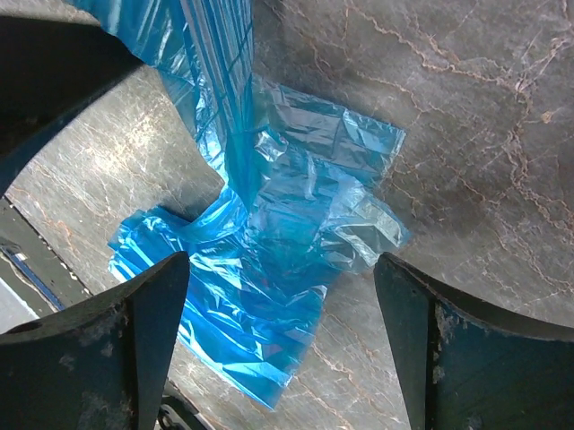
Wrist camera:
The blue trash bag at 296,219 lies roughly 25 mm from the fingertips.
